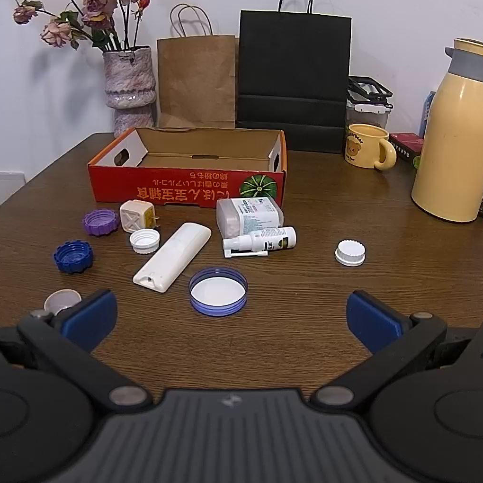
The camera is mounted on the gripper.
Suppose someone mistakenly exchanged the positions of the blue lid at (72, 257) and the white bottle at (283, 238). Would the white bottle at (283, 238) end up on the left or right of the blue lid at (72, 257) from this camera's view? left
If a laser pointer held at the blue lid at (72, 257) put its dot on the white bottle at (283, 238), in which direction across the image was it shining, left or right? right
